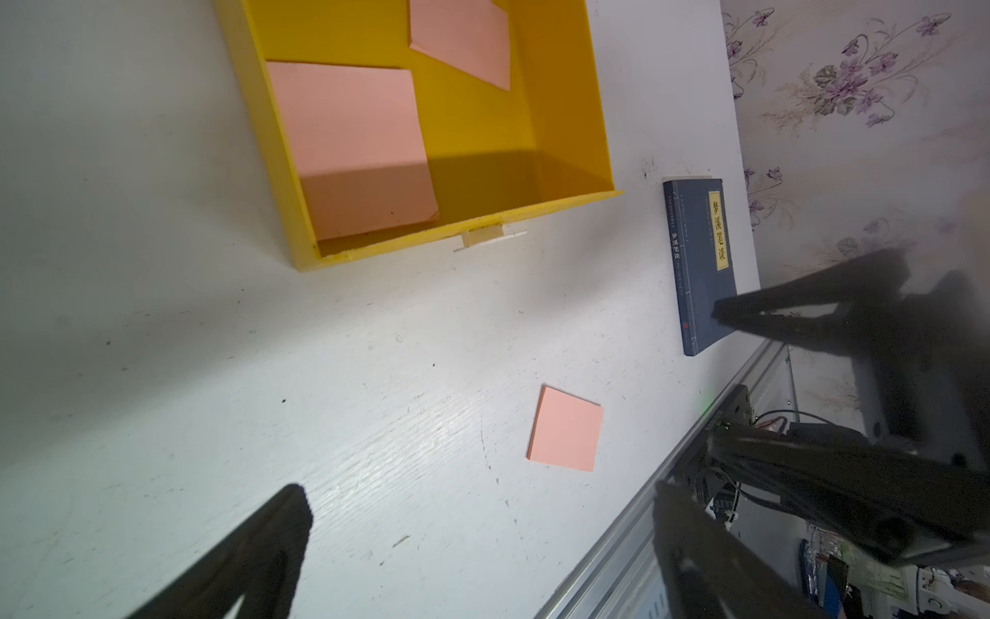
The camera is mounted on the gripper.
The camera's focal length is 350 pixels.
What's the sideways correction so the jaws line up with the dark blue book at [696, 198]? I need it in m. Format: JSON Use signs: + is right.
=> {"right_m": 0.244}
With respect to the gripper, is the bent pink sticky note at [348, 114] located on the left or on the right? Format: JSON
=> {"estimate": "left"}
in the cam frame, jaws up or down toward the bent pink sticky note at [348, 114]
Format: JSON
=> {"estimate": "up"}
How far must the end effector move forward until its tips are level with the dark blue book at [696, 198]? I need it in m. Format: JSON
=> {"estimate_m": 0.355}
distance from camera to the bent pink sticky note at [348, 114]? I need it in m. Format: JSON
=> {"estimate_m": 0.184}
